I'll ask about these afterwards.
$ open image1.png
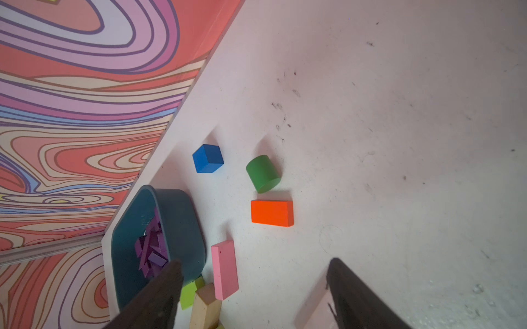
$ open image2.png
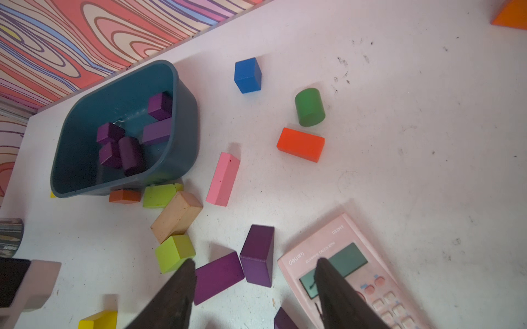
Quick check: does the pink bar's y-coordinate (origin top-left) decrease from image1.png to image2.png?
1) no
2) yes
2

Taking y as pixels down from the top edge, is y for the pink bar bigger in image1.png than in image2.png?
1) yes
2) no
1

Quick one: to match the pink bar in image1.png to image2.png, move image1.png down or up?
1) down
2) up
2

